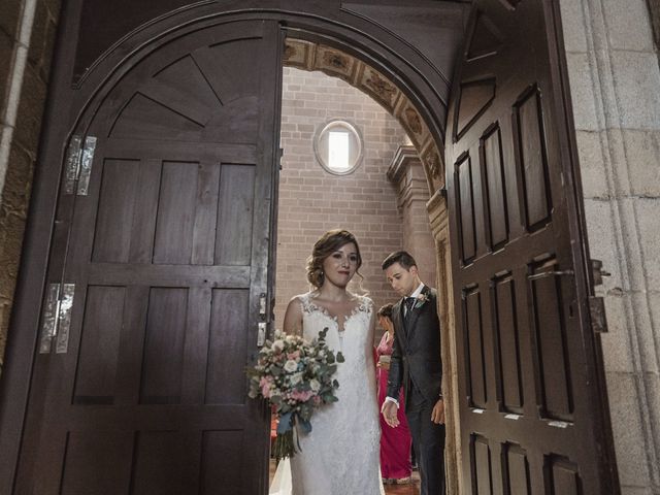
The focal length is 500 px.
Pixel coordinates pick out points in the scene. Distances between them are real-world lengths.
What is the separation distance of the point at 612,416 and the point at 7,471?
277 cm

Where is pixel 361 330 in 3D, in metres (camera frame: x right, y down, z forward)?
(0.21, 0.55, 3.32)

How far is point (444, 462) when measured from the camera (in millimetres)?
3918

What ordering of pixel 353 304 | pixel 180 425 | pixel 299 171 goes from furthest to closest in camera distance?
pixel 299 171 → pixel 353 304 → pixel 180 425

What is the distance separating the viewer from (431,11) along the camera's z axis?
3.35 metres

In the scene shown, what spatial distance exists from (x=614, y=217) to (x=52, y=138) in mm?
2990

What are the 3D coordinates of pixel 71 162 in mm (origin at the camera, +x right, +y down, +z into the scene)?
(-1454, -479, 2795)

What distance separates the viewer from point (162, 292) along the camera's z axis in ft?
8.77

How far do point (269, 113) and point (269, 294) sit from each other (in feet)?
3.60

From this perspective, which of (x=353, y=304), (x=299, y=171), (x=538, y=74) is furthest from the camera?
(x=299, y=171)

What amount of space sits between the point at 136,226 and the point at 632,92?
2.71 metres

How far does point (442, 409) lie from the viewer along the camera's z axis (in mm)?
3621

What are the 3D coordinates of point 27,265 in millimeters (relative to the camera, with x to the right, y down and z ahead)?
(-1590, 95, 2609)

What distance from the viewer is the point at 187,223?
9.13ft

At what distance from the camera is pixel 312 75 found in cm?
991

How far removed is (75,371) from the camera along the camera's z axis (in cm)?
254

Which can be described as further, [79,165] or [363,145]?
[363,145]

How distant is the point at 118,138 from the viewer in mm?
2887

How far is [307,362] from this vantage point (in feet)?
8.61

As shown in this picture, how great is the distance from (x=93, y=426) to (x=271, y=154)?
1.73 m

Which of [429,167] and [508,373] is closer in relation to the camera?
[508,373]

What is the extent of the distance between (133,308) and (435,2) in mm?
2758

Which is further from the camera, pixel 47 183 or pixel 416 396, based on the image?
pixel 416 396
